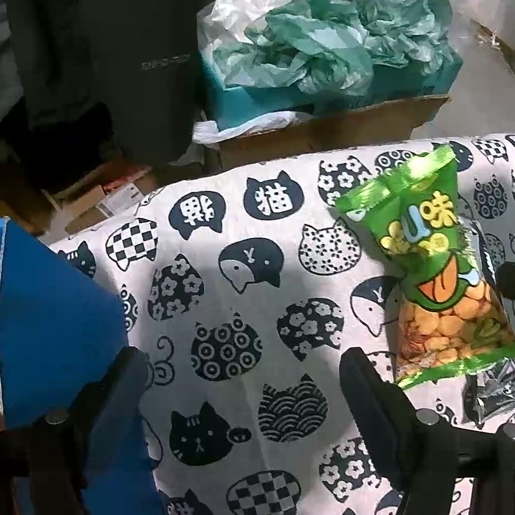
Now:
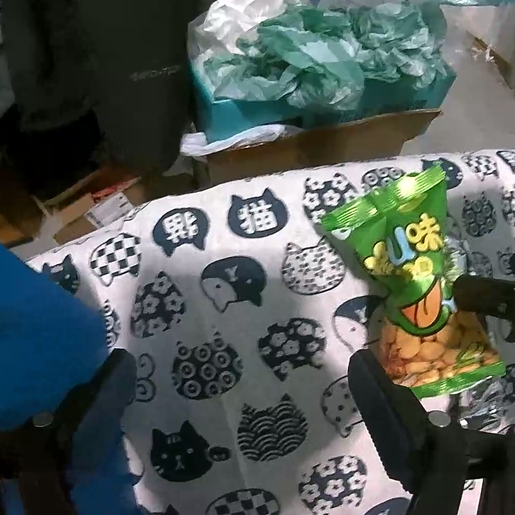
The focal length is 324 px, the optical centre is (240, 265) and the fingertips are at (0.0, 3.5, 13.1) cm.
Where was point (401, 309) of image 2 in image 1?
[418, 286]
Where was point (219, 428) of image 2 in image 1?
[239, 410]
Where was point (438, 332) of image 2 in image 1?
[456, 305]
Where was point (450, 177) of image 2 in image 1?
[461, 159]
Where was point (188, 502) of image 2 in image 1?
[208, 485]
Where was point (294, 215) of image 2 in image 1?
[310, 197]
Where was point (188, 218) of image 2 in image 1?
[204, 201]
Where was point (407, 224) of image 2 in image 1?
[421, 202]
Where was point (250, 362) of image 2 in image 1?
[269, 342]
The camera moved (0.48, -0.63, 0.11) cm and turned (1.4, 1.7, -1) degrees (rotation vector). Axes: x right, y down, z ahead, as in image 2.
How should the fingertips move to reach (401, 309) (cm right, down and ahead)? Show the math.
In image 1: (418, 286)
Lens distortion: too large to triangulate
Estimated depth ≈ 14.8 cm
Right of the camera ≈ 8.1 cm
Down from the camera ≈ 2.2 cm
From the fingertips = (right, down, depth) - fingertips = (8.1, 2.2, 14.8) - (0.0, 3.5, 13.1) = (8.1, -1.3, 1.7) cm
Would the fingertips close on that exact spot? no
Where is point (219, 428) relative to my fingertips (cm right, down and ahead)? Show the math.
In image 1: (239, 410)
Lens distortion: too large to triangulate
Estimated depth ≈ 15.5 cm
Right of the camera ≈ -1.1 cm
Down from the camera ≈ 8.6 cm
From the fingertips = (right, down, depth) - fingertips = (-1.1, 8.6, 15.5) - (0.0, 3.5, 13.1) = (-1.1, 5.1, 2.4) cm
Would the fingertips close on that exact spot? no
